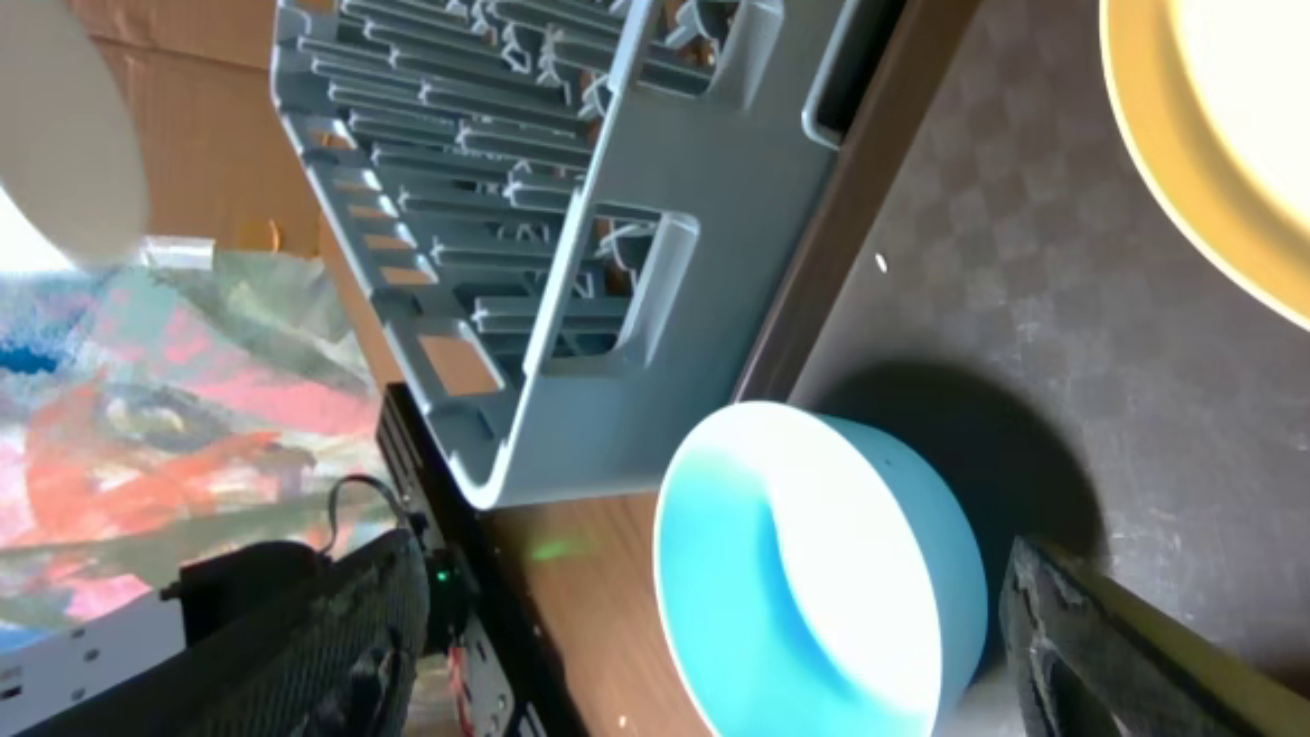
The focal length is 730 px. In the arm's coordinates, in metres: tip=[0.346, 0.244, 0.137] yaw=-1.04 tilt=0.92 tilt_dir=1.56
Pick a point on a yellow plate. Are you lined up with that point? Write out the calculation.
Yellow plate: pixel (1261, 21)
Where the gripper would land, going straight down: (1121, 462)
Offset right in the image: about 0.030 m
Offset up in the image: about 0.106 m
Image right, in the arm's axes = (cos(yaw), sin(yaw)) = (cos(-1.04), sin(-1.04)) = (0.506, -0.862)
Image up, in the arm's axes = (-sin(yaw), cos(yaw)) = (0.862, 0.506)
Move = offset right * image right + offset up * image up = 0.030 * (0.506, -0.862) + 0.106 * (0.862, 0.506) = (0.107, 0.028) m
New position = tip + move = (0.346, 0.244) + (0.107, 0.028) = (0.453, 0.272) m
Distance to move = sqrt(0.107^2 + 0.028^2) = 0.111 m
Lined up (within 0.02 m)? 0.111 >= 0.02, so no
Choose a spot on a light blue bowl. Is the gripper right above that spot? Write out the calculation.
Light blue bowl: pixel (818, 576)
Where the gripper would land, going straight down: (1121, 462)
Offset right in the image: about -0.102 m
Offset up in the image: about -0.056 m
Image right, in the arm's axes = (cos(yaw), sin(yaw)) = (cos(-1.04), sin(-1.04)) = (0.506, -0.862)
Image up, in the arm's axes = (-sin(yaw), cos(yaw)) = (0.862, 0.506)
Move = offset right * image right + offset up * image up = -0.102 * (0.506, -0.862) + (-0.056) * (0.862, 0.506) = (-0.100, 0.060) m
New position = tip + move = (0.346, 0.244) + (-0.100, 0.060) = (0.246, 0.304) m
Distance to move = sqrt((-0.100)^2 + 0.060^2) = 0.117 m
Lined up (within 0.02 m)? 0.117 >= 0.02, so no
